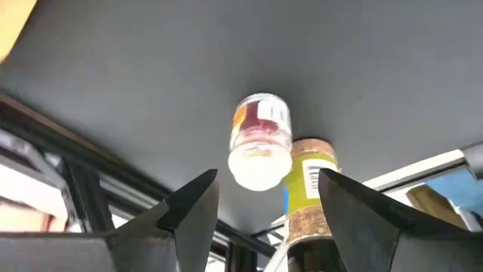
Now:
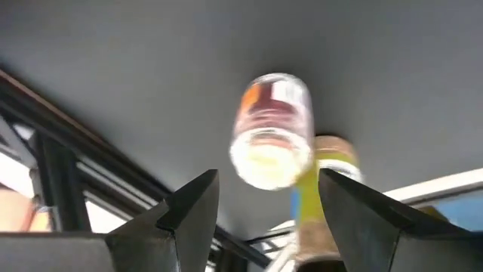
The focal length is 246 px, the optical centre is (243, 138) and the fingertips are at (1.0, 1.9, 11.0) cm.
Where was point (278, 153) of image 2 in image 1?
[267, 162]
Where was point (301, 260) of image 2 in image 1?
[290, 243]
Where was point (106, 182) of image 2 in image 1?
[126, 196]
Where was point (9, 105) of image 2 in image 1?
[39, 138]
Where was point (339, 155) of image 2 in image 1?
[321, 154]
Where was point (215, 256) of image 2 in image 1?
[225, 251]
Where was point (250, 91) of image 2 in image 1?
[239, 111]
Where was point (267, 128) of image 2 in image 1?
[255, 143]
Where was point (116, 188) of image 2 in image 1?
[136, 200]
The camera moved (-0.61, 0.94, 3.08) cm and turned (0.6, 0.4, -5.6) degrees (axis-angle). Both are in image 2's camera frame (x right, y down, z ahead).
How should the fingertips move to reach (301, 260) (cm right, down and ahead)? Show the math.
In image 1: (290, 243)
Lens distortion: small
Without the rotation = (290, 243) rotated by (-0.6, -0.4, 5.6) degrees = (278, 250)
Shift in x = 278 - 301 = -23 px
Pixels from centre = 278 - 243 = 35 px
Depth = (focal length * move right - pixels from centre * move ahead) / shift = (246 * (-0.61) - 35 * 3.08) / (-23) = (-150.06 - 107.8) / (-23) = -257.86 / (-23) = 11.2 cm
Right of the camera = (x - centre x) * depth / focal length = (301 - 243) * 11.2 / 246 = 2.6 cm
Down from the camera = (y - centre y) * depth / focal length = (260 - 138) * 11.2 / 246 = 5.6 cm
Offset = (right, down, depth) - fingertips = (2.6, 5.6, 11.2) - (1.0, 1.9, 11.0) = (1.6, 3.7, 0.2) cm
Would the fingertips close on that exact spot? no
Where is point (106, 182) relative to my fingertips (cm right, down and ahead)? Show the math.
In image 1: (126, 196)
Lens distortion: small, but the shift is too small to rely on once the turn is undone
Depth ~ 21.9 cm
Right of the camera ~ -12.4 cm
Down from the camera ~ 4.0 cm
Offset = (right, down, depth) - fingertips = (-12.4, 4.0, 21.9) - (1.0, 1.9, 11.0) = (-13.4, 2.1, 10.9) cm
Would the fingertips close on that exact spot? no
